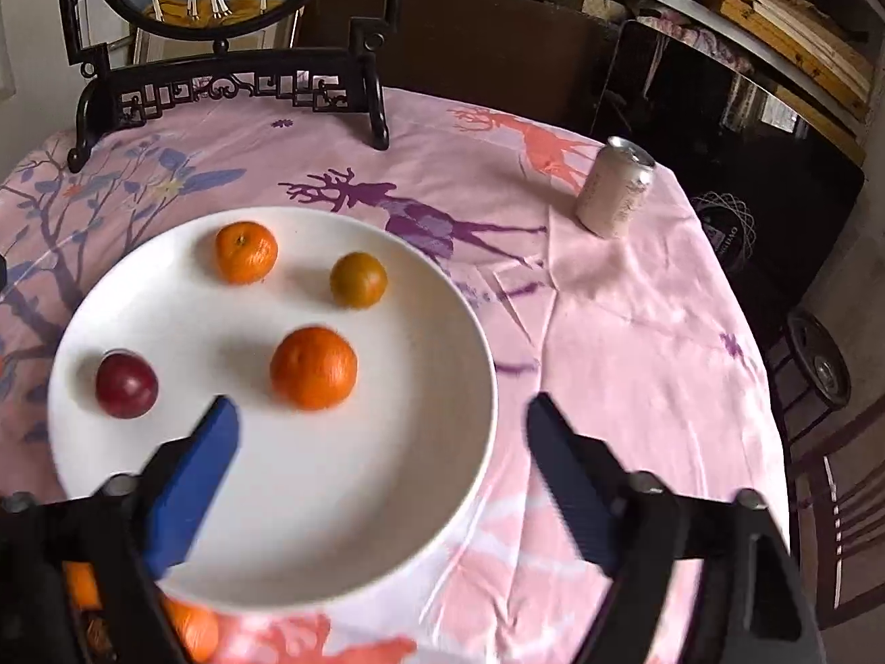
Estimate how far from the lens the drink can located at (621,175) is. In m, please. About 0.326 meters from the camera.
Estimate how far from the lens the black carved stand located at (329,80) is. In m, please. About 0.457 meters from the camera.
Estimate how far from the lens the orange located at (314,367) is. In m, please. About 0.198 meters from the camera.
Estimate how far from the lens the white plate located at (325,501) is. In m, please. About 0.187 meters from the camera.
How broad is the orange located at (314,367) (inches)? Best guess: 1.7 inches.
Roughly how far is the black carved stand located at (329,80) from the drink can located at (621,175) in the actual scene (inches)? Approximately 13.6 inches.
